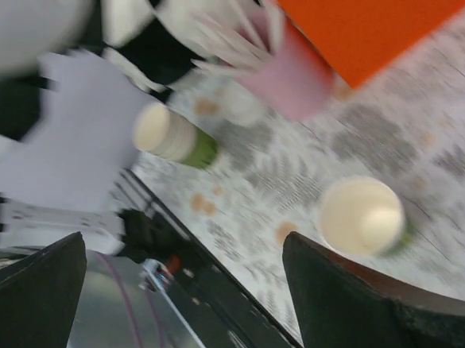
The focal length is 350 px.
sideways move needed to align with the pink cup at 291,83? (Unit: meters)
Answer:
Right: 0.153 meters
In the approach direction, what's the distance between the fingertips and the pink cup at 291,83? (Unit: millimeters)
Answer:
362 millimeters
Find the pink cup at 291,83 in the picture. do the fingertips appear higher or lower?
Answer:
Lower
